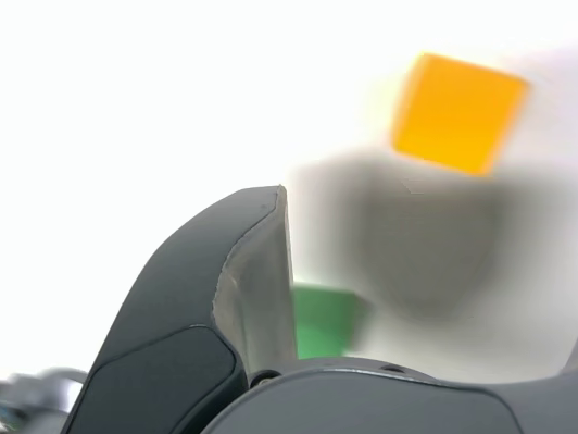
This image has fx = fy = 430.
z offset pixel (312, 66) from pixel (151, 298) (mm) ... 129
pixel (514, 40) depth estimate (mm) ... 190
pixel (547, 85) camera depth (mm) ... 194
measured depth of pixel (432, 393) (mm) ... 57
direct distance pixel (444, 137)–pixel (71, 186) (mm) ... 222
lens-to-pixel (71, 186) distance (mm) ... 266
